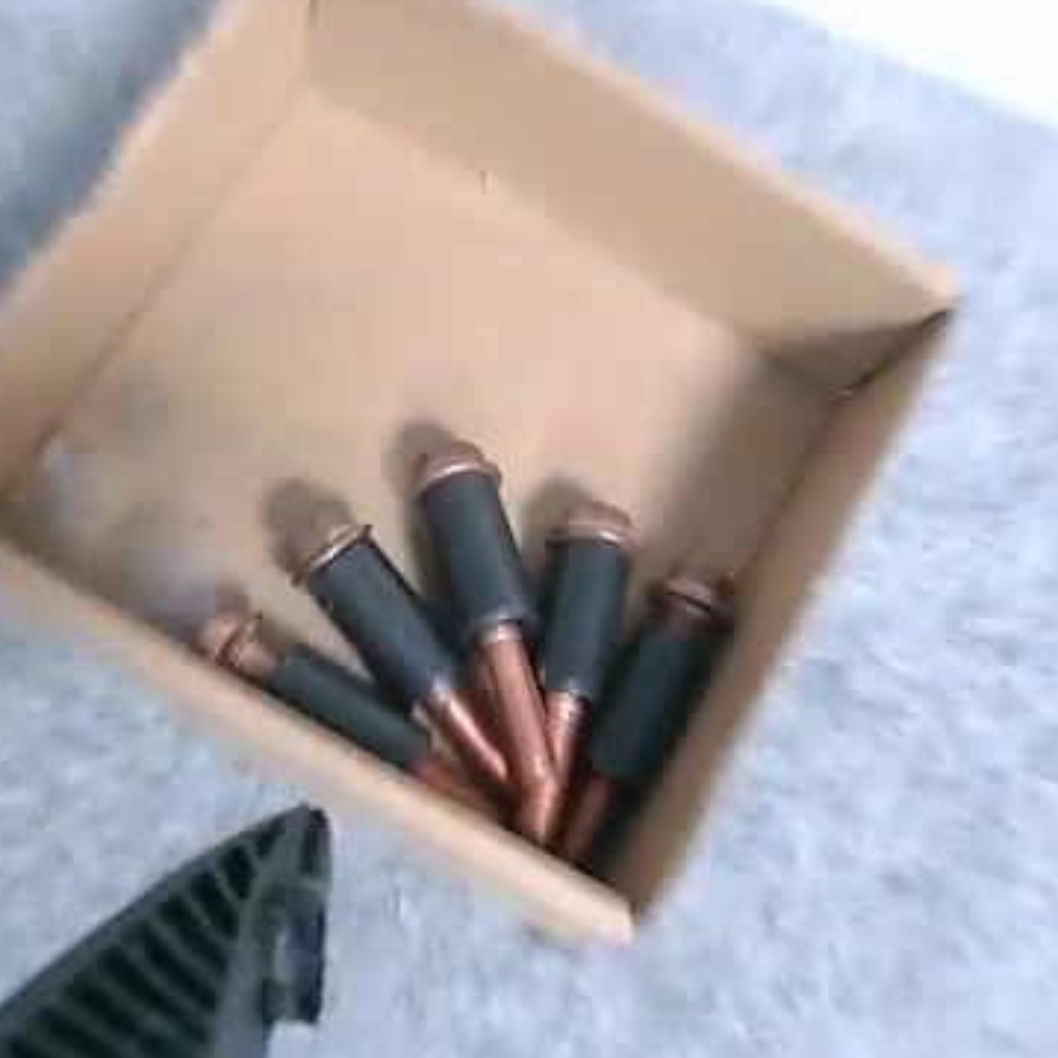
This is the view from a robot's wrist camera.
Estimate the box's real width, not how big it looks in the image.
Somewhere near 15.2cm.
